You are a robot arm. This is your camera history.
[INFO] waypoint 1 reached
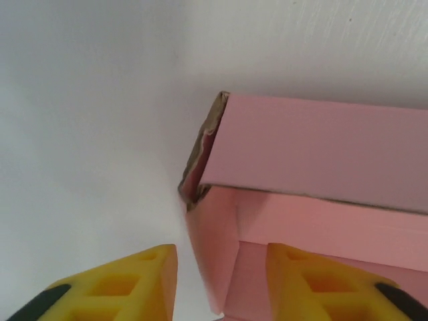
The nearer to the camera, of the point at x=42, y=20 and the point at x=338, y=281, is the point at x=338, y=281.
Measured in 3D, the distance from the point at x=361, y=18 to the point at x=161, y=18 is 2.7 inches.
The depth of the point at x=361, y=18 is 3.2 inches.
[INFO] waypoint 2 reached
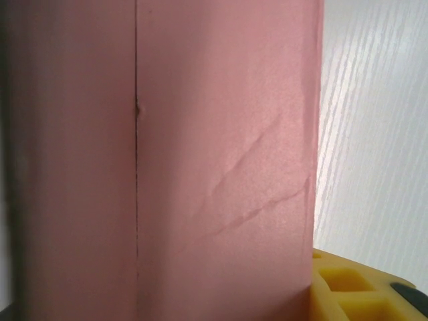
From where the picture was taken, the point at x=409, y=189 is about 6.4 inches away.
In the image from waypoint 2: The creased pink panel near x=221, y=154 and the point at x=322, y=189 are 4.8 inches apart.
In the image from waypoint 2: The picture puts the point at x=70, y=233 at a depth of 2.2 inches.
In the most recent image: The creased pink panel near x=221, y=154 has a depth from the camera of 2.3 inches.
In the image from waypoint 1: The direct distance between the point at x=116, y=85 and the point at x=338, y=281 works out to 4.5 inches.
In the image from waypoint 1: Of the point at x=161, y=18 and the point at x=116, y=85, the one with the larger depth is the point at x=116, y=85.
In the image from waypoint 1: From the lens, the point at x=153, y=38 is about 4.0 inches away.
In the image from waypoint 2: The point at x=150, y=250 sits 2.3 inches from the camera.
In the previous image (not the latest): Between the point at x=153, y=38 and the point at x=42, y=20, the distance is 2.0 inches.
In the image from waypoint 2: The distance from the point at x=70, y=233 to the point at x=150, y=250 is 0.7 inches.
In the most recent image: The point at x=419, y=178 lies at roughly 6.4 inches from the camera.
